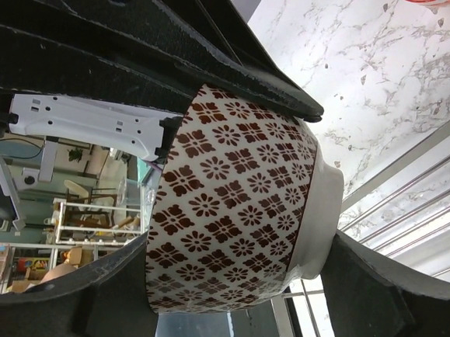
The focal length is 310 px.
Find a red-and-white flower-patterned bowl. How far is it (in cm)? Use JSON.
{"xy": [245, 213], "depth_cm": 9.9}
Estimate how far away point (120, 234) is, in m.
3.885
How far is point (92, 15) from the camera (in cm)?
8.9
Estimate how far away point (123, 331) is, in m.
0.091
